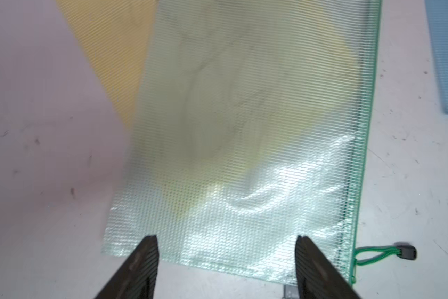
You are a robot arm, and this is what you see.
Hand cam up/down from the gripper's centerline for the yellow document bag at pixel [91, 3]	Up
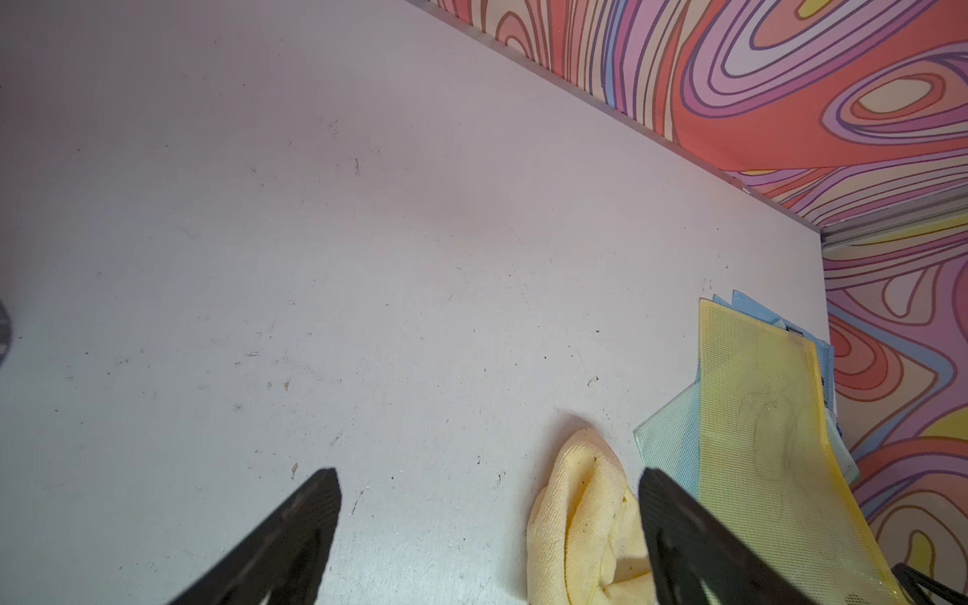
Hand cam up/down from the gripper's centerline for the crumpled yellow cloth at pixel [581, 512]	Down
